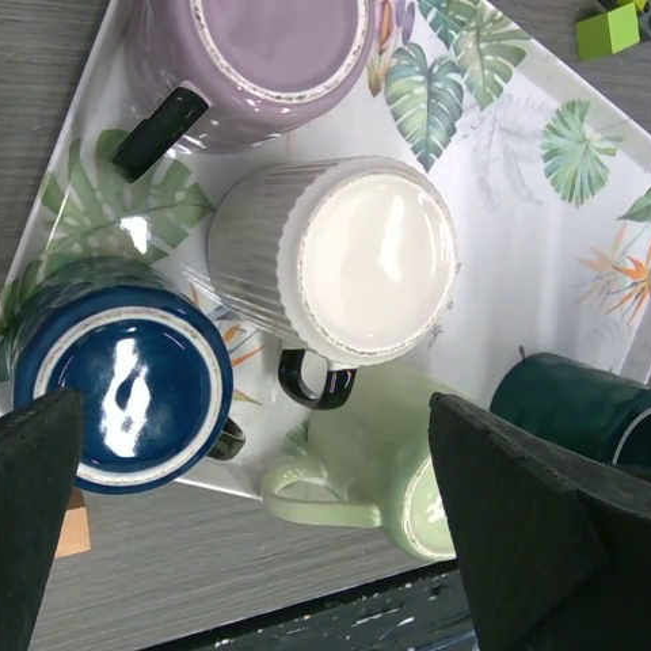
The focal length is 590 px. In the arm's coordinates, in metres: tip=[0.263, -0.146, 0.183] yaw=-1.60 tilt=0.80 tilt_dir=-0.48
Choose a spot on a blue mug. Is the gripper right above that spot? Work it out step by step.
Blue mug: pixel (114, 339)
Where the gripper would land: (173, 345)
Offset right in the picture ≈ -0.021 m
Offset up in the picture ≈ 0.003 m
Picture right, in the arm's axes = (cos(yaw), sin(yaw)) = (cos(-1.60), sin(-1.60)) = (-0.029, -1.000)
Picture up, in the arm's axes = (-sin(yaw), cos(yaw)) = (1.000, -0.029)
Move = offset right × picture right + offset up × picture up = -0.021 × (-0.029, -1.000) + 0.003 × (1.000, -0.029) = (0.004, 0.021) m
New position = tip + move = (0.263, -0.146) + (0.004, 0.021) = (0.267, -0.125) m
Length of the move = √(0.004² + 0.021²) = 0.021 m
Lined up (within 0.02 m)? 0.021 ≥ 0.02, so no
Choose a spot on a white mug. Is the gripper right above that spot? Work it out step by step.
White mug: pixel (330, 233)
Where the gripper would land: (173, 345)
Offset right in the picture ≈ 0.057 m
Offset up in the picture ≈ 0.041 m
Picture right, in the arm's axes = (cos(yaw), sin(yaw)) = (cos(-1.60), sin(-1.60)) = (-0.029, -1.000)
Picture up, in the arm's axes = (-sin(yaw), cos(yaw)) = (1.000, -0.029)
Move = offset right × picture right + offset up × picture up = 0.057 × (-0.029, -1.000) + 0.041 × (1.000, -0.029) = (0.039, -0.058) m
New position = tip + move = (0.263, -0.146) + (0.039, -0.058) = (0.302, -0.204) m
Length of the move = √(0.039² + (-0.058)²) = 0.070 m
Lined up (within 0.02 m)? 0.070 ≥ 0.02, so no
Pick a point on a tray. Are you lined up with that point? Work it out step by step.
Tray: pixel (578, 204)
Where the gripper would land: (173, 345)
Offset right in the picture ≈ 0.307 m
Offset up in the picture ≈ 0.060 m
Picture right, in the arm's axes = (cos(yaw), sin(yaw)) = (cos(-1.60), sin(-1.60)) = (-0.029, -1.000)
Picture up, in the arm's axes = (-sin(yaw), cos(yaw)) = (1.000, -0.029)
Move = offset right × picture right + offset up × picture up = 0.307 × (-0.029, -1.000) + 0.060 × (1.000, -0.029) = (0.051, -0.309) m
New position = tip + move = (0.263, -0.146) + (0.051, -0.309) = (0.314, -0.455) m
Length of the move = √(0.051² + (-0.309)²) = 0.313 m
Lined up (within 0.02 m)? 0.313 ≥ 0.02, so no
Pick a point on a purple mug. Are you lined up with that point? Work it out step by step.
Purple mug: pixel (246, 67)
Where the gripper would land: (173, 345)
Offset right in the picture ≈ 0.028 m
Offset up in the picture ≈ 0.100 m
Picture right, in the arm's axes = (cos(yaw), sin(yaw)) = (cos(-1.60), sin(-1.60)) = (-0.029, -1.000)
Picture up, in the arm's axes = (-sin(yaw), cos(yaw)) = (1.000, -0.029)
Move = offset right × picture right + offset up × picture up = 0.028 × (-0.029, -1.000) + 0.100 × (1.000, -0.029) = (0.099, -0.031) m
New position = tip + move = (0.263, -0.146) + (0.099, -0.031) = (0.362, -0.177) m
Length of the move = √(0.099² + (-0.031)²) = 0.104 m
Lined up (within 0.02 m)? 0.104 ≥ 0.02, so no
